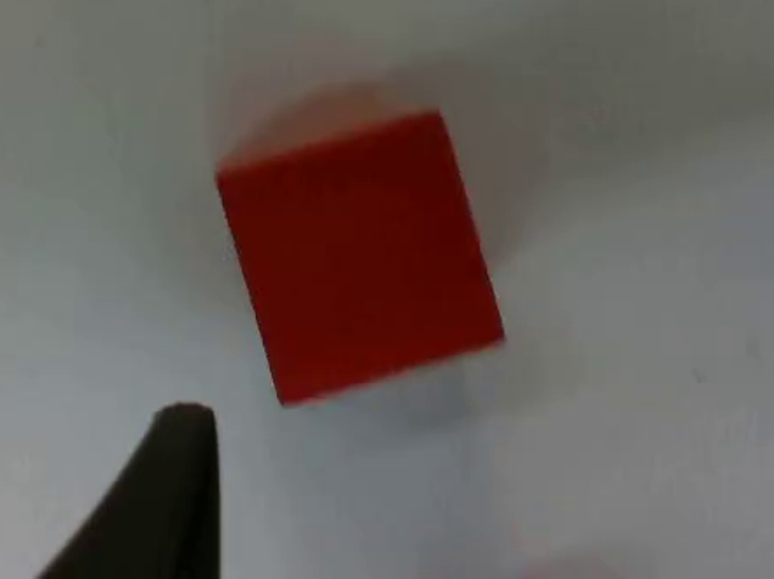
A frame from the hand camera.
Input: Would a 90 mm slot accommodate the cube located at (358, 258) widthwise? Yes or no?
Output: yes
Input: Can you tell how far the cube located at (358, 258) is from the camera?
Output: The cube located at (358, 258) sits about 0.204 m away.
